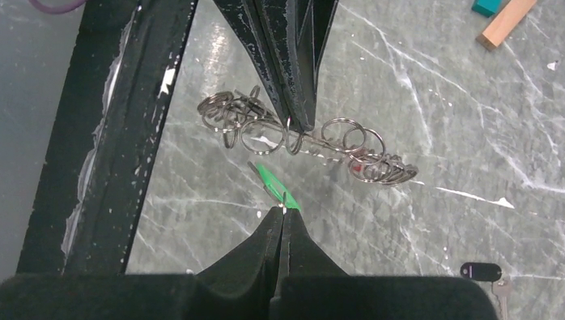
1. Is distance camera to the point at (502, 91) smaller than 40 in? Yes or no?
Yes
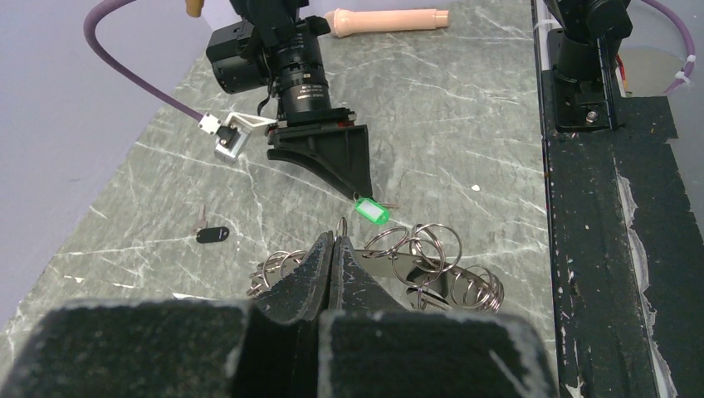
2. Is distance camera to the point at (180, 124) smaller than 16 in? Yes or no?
No
